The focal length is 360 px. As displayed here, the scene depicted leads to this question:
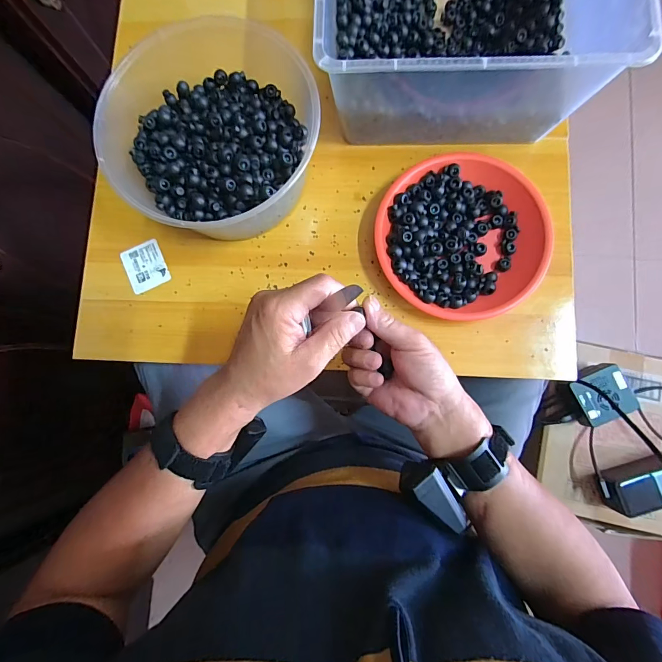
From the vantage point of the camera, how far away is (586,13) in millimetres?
380

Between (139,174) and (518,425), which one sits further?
(518,425)

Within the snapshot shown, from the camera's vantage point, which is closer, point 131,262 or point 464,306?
point 464,306

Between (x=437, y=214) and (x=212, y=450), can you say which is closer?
(x=212, y=450)

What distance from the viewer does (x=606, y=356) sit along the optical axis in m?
0.581

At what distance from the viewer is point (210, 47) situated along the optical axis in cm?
40.8

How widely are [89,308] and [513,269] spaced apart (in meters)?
0.509

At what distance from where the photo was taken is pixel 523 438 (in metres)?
0.476

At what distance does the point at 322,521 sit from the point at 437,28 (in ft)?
1.919

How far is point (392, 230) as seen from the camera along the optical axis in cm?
42.9

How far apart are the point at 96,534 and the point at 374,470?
25.0 cm

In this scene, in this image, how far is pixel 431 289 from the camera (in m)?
0.414

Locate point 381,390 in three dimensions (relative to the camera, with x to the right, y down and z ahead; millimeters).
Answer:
(48, 56, 343)

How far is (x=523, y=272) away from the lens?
0.411 meters

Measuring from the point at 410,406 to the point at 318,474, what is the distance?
128mm

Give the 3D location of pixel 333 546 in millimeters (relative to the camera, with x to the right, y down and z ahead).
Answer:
(2, 169, 284)

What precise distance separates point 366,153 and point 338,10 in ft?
0.491

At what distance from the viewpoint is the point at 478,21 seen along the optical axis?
1.477ft

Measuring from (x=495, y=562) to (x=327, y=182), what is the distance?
0.442 metres

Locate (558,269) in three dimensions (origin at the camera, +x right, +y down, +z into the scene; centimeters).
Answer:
(26.8, -7.2, 42.7)

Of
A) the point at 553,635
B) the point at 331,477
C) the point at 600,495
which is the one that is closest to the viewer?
the point at 553,635

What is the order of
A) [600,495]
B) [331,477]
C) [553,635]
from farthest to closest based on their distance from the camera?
[600,495] > [331,477] > [553,635]

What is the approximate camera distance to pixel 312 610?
0.775 ft
